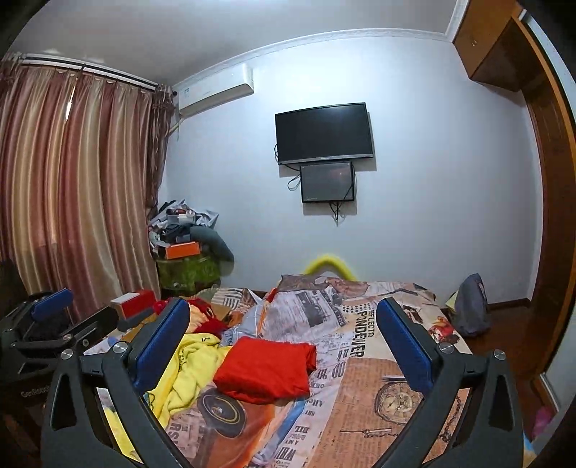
Let me check the distance from the surface at (364, 215) to the surface at (308, 400). Round it. Answer in a sentence. The vector from the surface at (364, 215) to the surface at (308, 400) has a length of 1.39 m.
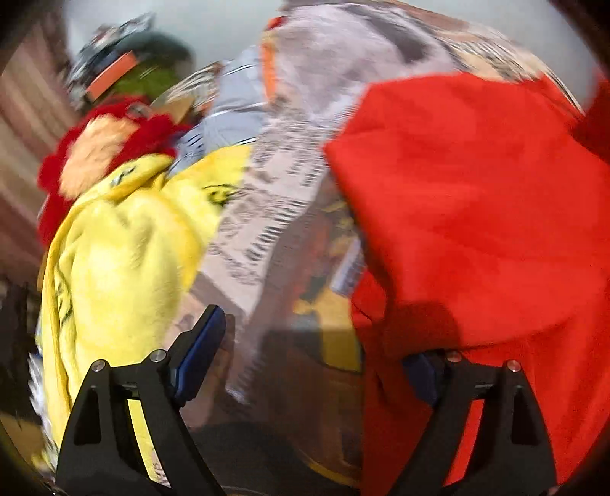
Let me check the distance from the surface at (146, 348) to the surface at (400, 322). Round it. Answer in a sentence. The vector from the surface at (146, 348) to the surface at (400, 322) has a length of 0.12 m.
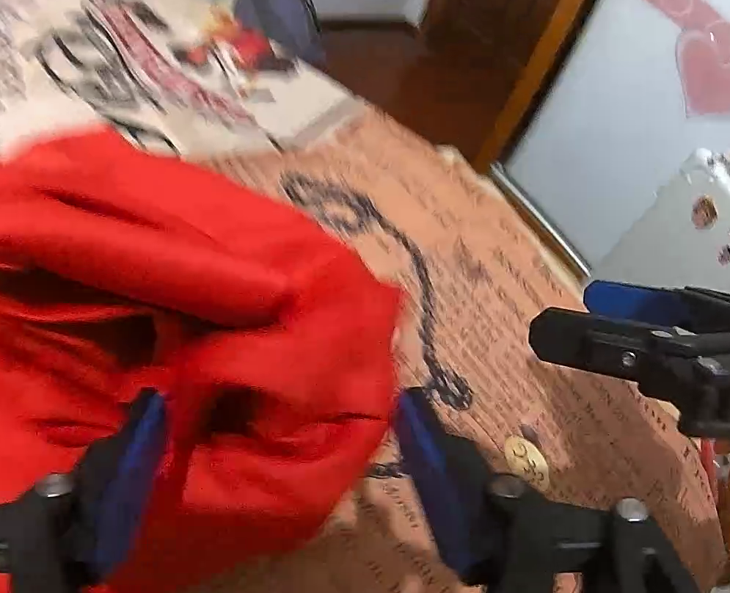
Let me check the distance from the surface at (566, 218) to the surface at (232, 133). Round it. Answer in a sentence. The vector from the surface at (566, 218) to the surface at (232, 133) has a length of 1.04 m.
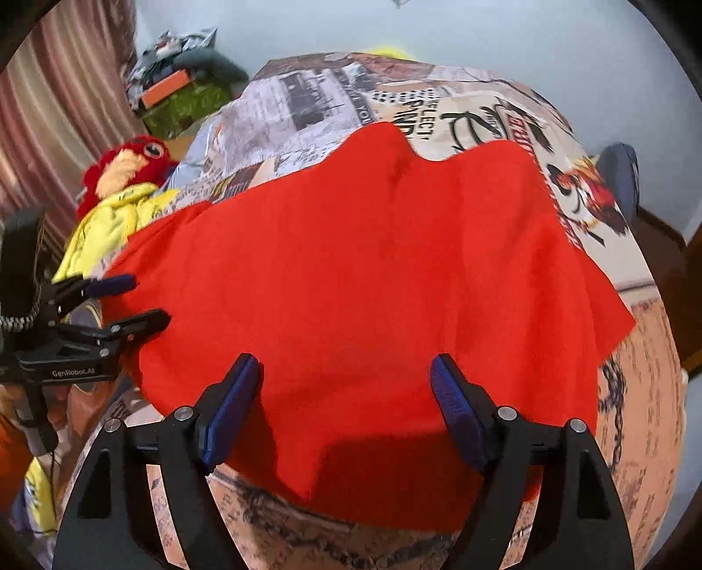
Let me check the distance from the surface at (410, 276) to the surface at (179, 308). Round it. Answer in a sentence. The vector from the surface at (410, 276) to the surface at (179, 308) has a length of 0.17 m.
